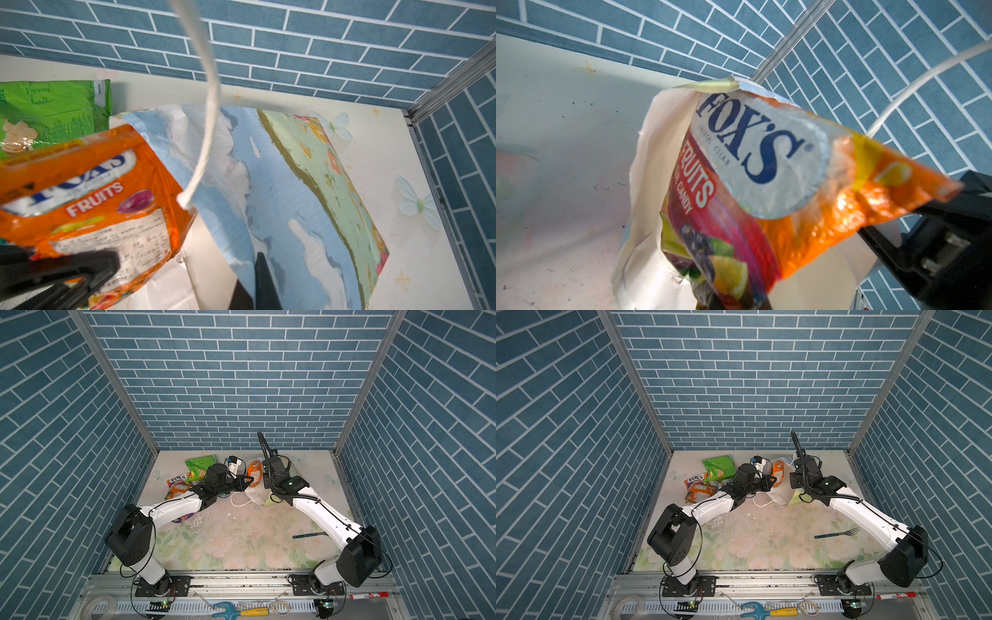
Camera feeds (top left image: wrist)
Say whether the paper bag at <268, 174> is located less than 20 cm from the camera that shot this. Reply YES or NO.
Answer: YES
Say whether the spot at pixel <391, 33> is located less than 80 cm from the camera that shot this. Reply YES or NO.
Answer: YES
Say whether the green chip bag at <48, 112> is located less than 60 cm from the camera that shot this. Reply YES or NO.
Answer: YES
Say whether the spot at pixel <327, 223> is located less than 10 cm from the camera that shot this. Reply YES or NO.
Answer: NO
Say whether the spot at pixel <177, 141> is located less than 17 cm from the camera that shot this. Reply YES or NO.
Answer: YES
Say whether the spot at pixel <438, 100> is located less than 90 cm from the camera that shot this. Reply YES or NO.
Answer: YES
